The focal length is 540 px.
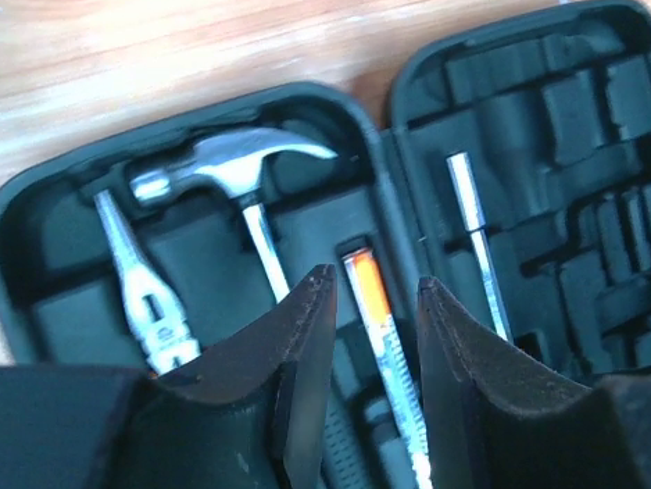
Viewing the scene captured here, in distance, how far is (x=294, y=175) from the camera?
0.728ft

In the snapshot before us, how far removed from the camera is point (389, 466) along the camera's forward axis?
240mm

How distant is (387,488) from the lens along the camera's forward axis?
0.245 meters

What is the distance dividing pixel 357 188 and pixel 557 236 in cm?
11.5

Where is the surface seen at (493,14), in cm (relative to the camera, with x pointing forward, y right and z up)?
(24.6, 8.0, 10.9)

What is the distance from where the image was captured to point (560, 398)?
0.222 feet

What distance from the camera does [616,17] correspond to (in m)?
0.233

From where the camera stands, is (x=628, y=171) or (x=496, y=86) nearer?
(x=496, y=86)

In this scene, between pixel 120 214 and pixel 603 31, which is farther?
pixel 603 31

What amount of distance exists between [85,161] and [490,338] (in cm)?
14.4

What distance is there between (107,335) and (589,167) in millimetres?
228

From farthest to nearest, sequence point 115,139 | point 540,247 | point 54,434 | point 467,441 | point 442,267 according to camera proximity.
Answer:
point 540,247 → point 442,267 → point 115,139 → point 467,441 → point 54,434

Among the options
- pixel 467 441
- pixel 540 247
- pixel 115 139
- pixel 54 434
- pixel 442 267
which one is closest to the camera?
pixel 54 434

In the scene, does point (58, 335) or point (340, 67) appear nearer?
point (58, 335)

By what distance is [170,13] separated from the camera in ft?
0.700

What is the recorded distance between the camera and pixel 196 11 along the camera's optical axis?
0.707ft

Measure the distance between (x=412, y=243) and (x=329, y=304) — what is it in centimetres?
9.8

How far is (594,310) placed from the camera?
26.1 centimetres

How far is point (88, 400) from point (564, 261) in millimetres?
250

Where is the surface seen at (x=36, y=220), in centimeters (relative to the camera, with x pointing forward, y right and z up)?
(20.4, -10.3, 0.9)

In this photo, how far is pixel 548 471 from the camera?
45 millimetres

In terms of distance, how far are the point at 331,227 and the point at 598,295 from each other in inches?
5.79

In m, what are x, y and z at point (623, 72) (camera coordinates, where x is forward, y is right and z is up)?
(0.238, 0.140, 0.080)
